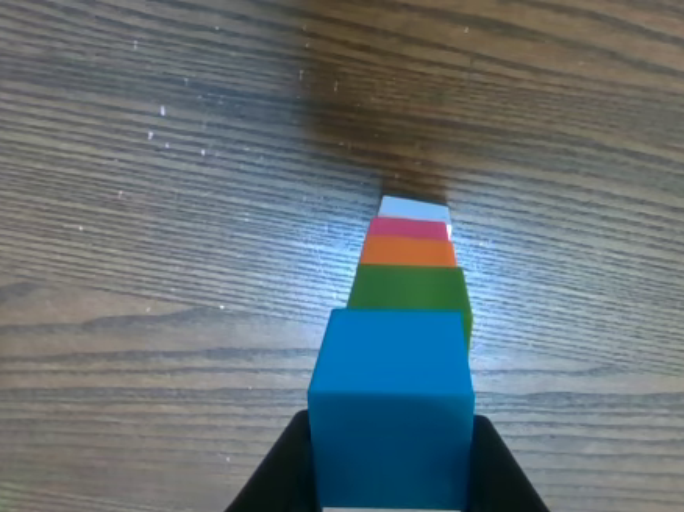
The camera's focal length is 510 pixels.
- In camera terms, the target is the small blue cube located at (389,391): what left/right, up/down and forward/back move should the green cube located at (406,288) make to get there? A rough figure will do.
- 0cm to the left, 2cm down, 3cm back.
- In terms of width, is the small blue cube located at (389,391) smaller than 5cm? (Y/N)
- Y.
